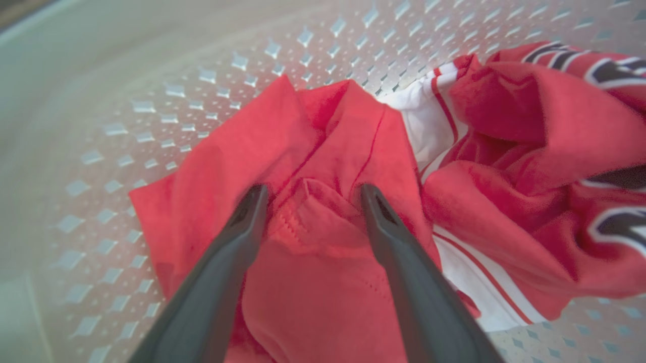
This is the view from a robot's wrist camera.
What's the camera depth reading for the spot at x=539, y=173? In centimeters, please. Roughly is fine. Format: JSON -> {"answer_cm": 8}
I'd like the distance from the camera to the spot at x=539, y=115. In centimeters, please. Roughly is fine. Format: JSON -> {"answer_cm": 9}
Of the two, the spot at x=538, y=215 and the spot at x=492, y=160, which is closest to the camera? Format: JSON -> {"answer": "spot at x=538, y=215"}
